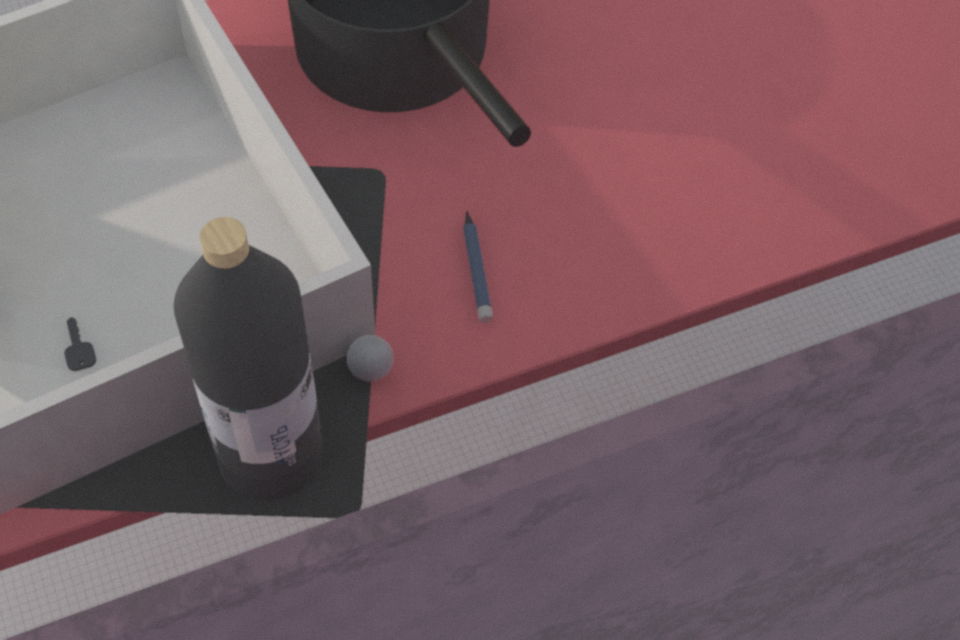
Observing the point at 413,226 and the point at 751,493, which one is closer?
the point at 751,493

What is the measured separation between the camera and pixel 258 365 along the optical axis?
0.967 meters

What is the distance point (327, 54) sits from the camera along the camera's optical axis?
1322 millimetres

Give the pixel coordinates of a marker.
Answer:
[477,270]

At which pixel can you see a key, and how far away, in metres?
(78,349), 1.210 metres

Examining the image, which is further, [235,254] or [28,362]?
[28,362]

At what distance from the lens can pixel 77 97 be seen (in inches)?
53.75

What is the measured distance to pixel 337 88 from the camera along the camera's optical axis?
135.8 cm

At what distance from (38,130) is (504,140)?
44.7 cm

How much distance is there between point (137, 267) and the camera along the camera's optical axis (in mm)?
1261

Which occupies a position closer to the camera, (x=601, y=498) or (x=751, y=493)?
(x=601, y=498)

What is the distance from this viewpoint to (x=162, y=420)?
114.9cm

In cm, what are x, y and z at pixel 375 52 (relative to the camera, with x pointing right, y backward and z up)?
(-9.7, -129.5, 24.7)

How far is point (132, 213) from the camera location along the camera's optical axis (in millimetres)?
1293

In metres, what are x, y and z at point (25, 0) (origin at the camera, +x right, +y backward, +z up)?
(-0.856, -2.639, 0.602)

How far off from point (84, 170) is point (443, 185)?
0.338 meters

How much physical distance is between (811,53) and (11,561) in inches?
35.59

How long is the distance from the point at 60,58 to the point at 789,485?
0.792m

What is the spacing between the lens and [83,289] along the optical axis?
1247 mm
